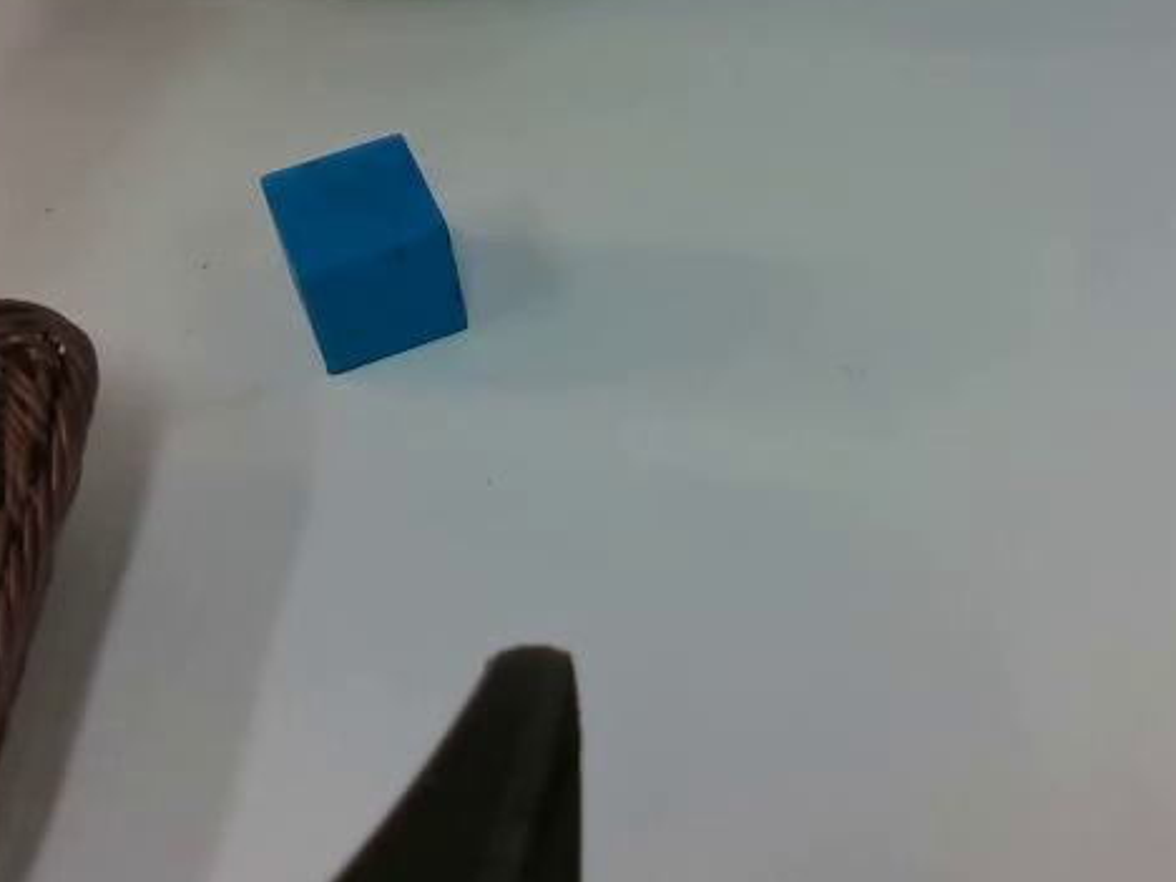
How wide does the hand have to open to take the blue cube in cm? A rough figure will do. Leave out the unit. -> 5
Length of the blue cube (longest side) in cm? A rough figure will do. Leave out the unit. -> 7
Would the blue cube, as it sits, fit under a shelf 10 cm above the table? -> yes
